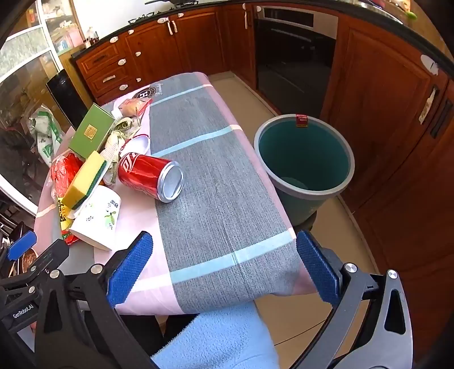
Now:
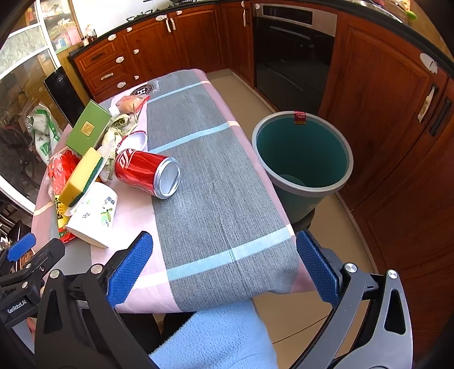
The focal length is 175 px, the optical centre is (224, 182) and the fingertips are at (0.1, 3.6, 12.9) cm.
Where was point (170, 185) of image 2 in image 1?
[174, 189]
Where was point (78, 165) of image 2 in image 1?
[81, 168]
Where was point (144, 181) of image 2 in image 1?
[148, 184]
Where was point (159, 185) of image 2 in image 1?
[163, 189]
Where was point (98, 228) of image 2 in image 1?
[102, 231]
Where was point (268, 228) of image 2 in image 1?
[270, 232]
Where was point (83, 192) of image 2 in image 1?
[87, 196]
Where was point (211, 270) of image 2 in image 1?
[214, 272]
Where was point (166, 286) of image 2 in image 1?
[169, 288]
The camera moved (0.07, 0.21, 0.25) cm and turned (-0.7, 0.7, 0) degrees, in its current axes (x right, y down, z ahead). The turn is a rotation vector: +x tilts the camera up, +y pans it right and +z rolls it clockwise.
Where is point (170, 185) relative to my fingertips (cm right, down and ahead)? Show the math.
In image 1: (174, 189)
Lens distortion: small
Corrected for the turn = (174, 189) rotated by (0.7, -0.7, 0) degrees = (172, 187)
Shift in x = 172 − 170 = 2 px, too small to triangulate
Estimated depth ≈ 22.5 cm
Right of the camera ≈ -7.2 cm
Down from the camera ≈ 0.3 cm
Offset = (right, down, depth) − fingertips = (-7.2, 0.3, 22.5) − (0.1, 3.6, 12.9) = (-7.3, -3.3, 9.6) cm
Between the fingers? no
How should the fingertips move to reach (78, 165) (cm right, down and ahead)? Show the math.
In image 1: (81, 168)
Lens distortion: too large to triangulate
Estimated depth ≈ 18.6 cm
Right of the camera ≈ -21.1 cm
Down from the camera ≈ -2.5 cm
Offset = (right, down, depth) − fingertips = (-21.1, -2.5, 18.6) − (0.1, 3.6, 12.9) = (-21.2, -6.1, 5.7) cm
Between the fingers? no
